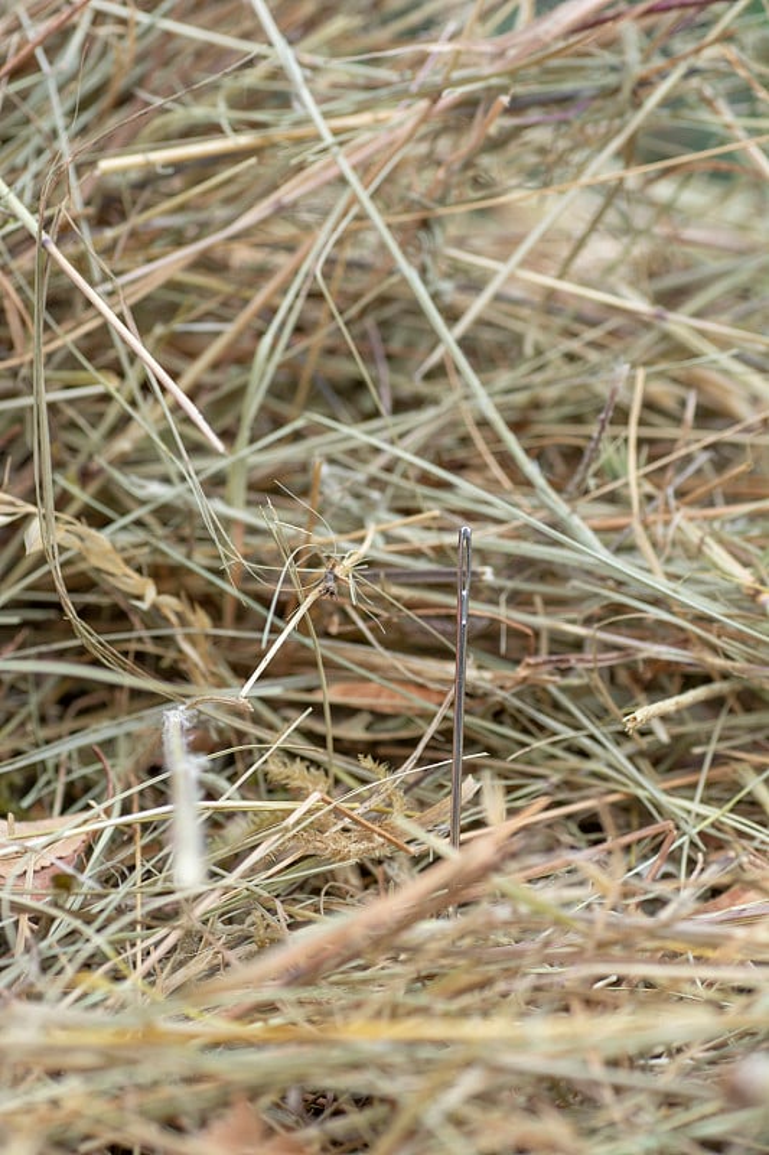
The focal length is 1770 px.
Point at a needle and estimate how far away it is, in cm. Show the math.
Location: (459, 667)
Edge pixels: (453, 846), (465, 526)
Size in the image = sqrt((465 - 453)**2 + (846 - 526)**2) = 320 px
Real size ~ 4.2 cm
Distance from the camera = focal length * real size / size in the image = 1770 * 4.2 / 320 = 23.2 cm
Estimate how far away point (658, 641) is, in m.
0.280
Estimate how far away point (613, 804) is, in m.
0.273
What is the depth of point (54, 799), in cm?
27.3
